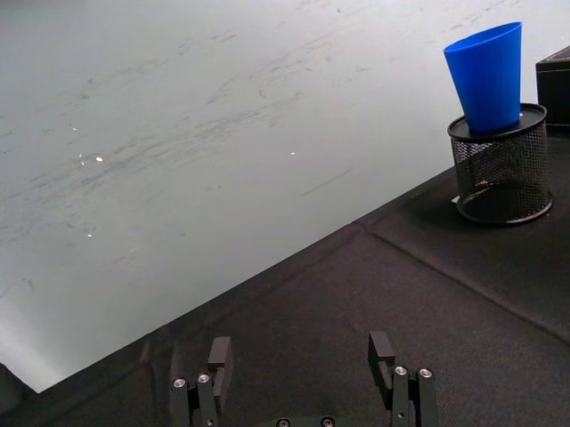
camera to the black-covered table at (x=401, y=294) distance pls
321 mm
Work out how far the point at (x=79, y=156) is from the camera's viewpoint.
589 mm
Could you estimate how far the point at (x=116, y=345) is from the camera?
712 mm
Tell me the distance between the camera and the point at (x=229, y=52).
609 mm
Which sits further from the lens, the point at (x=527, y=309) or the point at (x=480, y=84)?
the point at (x=480, y=84)
